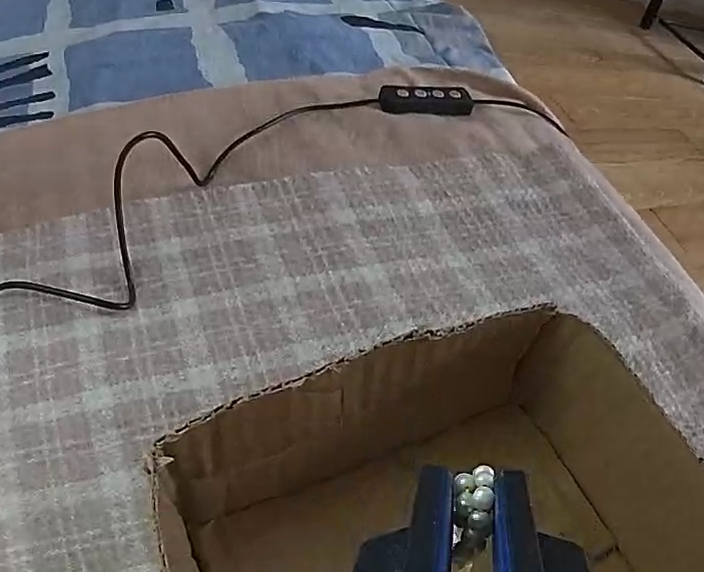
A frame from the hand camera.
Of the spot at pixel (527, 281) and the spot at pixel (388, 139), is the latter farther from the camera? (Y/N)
Y
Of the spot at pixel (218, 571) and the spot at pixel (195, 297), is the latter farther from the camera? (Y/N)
Y
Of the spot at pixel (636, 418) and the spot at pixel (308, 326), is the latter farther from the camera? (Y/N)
Y
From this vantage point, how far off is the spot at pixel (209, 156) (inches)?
Measured from the camera, the spot at pixel (209, 156) is 14.4 inches away.
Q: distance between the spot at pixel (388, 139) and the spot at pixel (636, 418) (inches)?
The actual distance between the spot at pixel (388, 139) and the spot at pixel (636, 418) is close to 9.9 inches.
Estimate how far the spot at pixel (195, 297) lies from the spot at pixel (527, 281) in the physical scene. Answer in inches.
The distance from the spot at pixel (527, 281) to the spot at pixel (195, 297) is 6.9 inches.
